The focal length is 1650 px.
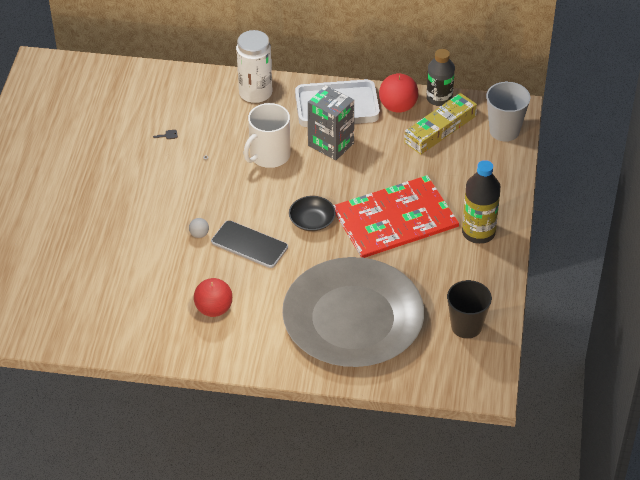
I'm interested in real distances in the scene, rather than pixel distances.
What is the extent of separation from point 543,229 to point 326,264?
1428mm

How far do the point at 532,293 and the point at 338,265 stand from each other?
4.134ft

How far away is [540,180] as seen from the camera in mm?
4597

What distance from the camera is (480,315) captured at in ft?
9.910

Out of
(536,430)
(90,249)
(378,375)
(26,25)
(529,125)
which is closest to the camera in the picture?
(378,375)

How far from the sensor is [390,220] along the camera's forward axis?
3.269 metres

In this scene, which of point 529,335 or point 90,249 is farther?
point 529,335

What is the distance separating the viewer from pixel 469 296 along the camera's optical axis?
10.122 feet

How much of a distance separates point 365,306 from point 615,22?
2.229m

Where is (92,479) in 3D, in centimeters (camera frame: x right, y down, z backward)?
(-54.5, 57.4, -394.0)

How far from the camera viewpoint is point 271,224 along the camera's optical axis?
327.7 centimetres

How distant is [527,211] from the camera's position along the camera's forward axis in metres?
3.298

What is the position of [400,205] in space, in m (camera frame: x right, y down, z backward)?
(0.161, -0.069, -3.296)

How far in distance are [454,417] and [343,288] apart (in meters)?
0.349

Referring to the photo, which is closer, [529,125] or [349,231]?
[349,231]

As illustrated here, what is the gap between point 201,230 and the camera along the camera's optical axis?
127.02 inches

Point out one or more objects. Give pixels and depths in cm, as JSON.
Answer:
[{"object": "book", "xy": [395, 216], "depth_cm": 327.6}, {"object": "cup", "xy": [468, 307], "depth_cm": 310.3}]

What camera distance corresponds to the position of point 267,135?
3.314m
